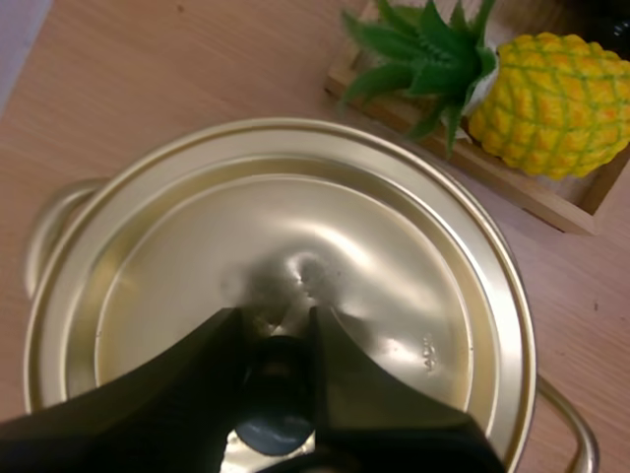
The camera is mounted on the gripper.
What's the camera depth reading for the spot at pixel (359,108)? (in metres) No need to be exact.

0.20

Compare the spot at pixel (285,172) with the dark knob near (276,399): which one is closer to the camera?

dark knob near (276,399)

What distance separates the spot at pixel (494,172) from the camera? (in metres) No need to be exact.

0.19

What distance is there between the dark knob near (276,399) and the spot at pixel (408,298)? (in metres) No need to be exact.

0.06

